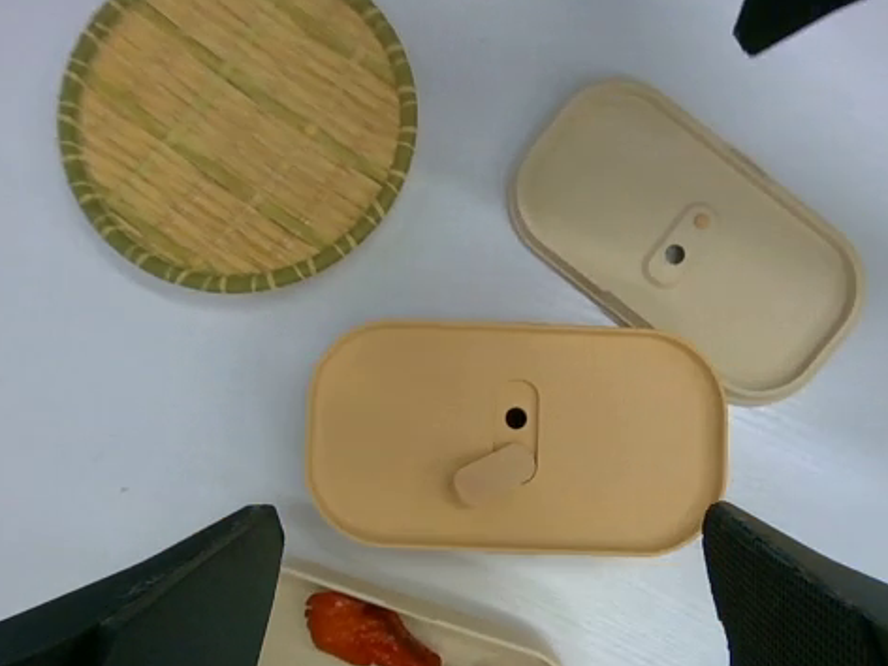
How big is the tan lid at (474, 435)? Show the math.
Actual size ~ 18.6 cm
Opposite edges: (310, 430), (725, 445)
Size in the image = sqrt((725 - 310)**2 + (445 - 430)**2) = 415 px
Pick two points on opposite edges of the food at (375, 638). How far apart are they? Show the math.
Actual size ~ 6.8 cm
Opposite edges: (307, 615), (440, 661)
Size in the image = sqrt((440 - 307)**2 + (661 - 615)**2) = 141 px
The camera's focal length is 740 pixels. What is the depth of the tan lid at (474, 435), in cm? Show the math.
Depth = focal length * actual size / size in the image = 740 * 18.6 / 415 = 33.2 cm
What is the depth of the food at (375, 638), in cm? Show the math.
Depth = focal length * actual size / size in the image = 740 * 6.8 / 141 = 35.7 cm
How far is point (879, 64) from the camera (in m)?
0.390
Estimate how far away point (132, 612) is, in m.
0.091
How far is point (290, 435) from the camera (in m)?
0.375
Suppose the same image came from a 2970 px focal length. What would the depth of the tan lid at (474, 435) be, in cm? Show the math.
Depth = focal length * actual size / size in the image = 2970 * 18.6 / 415 = 133.1 cm
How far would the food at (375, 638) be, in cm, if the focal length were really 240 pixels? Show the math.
Depth = focal length * actual size / size in the image = 240 * 6.8 / 141 = 11.6 cm
